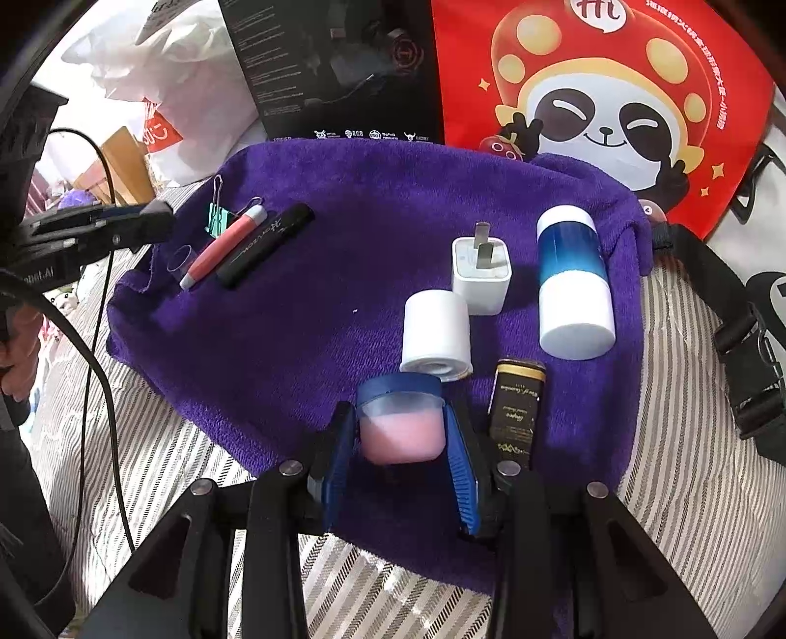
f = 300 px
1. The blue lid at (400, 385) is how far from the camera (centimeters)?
11.4 centimeters
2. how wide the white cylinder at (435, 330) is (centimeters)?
2.7 centimeters
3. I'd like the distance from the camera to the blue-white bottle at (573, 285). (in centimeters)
10.9 centimeters
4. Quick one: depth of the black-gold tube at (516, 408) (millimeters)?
114 millimeters
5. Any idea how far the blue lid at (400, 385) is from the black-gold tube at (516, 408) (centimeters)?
4.8 centimeters
